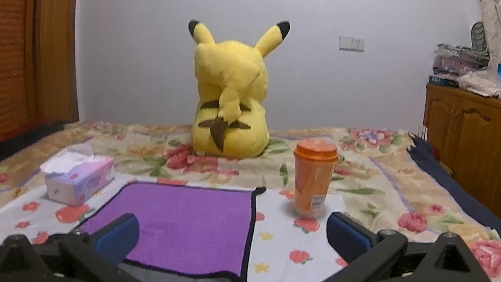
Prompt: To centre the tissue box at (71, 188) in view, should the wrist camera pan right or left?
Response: Left

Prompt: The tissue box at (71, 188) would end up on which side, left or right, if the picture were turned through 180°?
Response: Right

